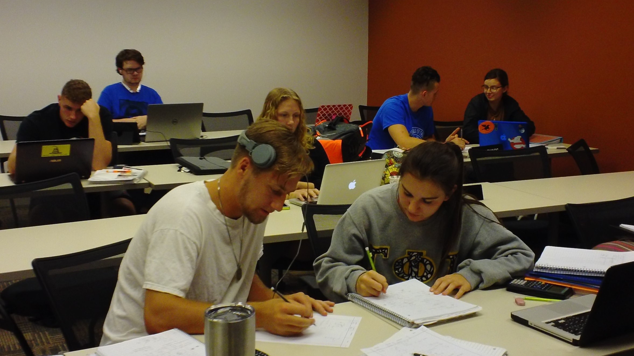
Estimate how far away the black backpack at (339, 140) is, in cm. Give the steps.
Opposite edges: (314, 127), (371, 127)
Actual size ≈ 33.4 cm
Size in pixels = 371 − 314 = 57 px
Focal length ≈ 570 px
Depth = focal length × actual size ÷ size in pixels = 570 × 33.4 ÷ 57 = 334.0 cm
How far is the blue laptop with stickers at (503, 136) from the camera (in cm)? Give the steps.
Opposite edges: (478, 134), (529, 136)
Actual size ≈ 38.9 cm
Size in pixels = √((529 − 478)² + (136 − 134)²) = 51 px
Depth = focal length × actual size ÷ size in pixels = 570 × 38.9 ÷ 51 = 434.8 cm
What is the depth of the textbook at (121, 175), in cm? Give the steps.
Opposite edges: (91, 175), (146, 174)
Actual size ≈ 31.9 cm
Size in pixels = √((146 − 91)² + (175 − 174)²) = 55 px
Depth = focal length × actual size ÷ size in pixels = 570 × 31.9 ÷ 55 = 330.6 cm
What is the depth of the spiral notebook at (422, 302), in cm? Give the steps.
Opposite edges: (347, 294), (481, 309)
Actual size ≈ 36.8 cm
Size in pixels = √((481 − 347)² + (309 − 294)²) = 135 px
Depth = focal length × actual size ÷ size in pixels = 570 × 36.8 ÷ 135 = 155.4 cm
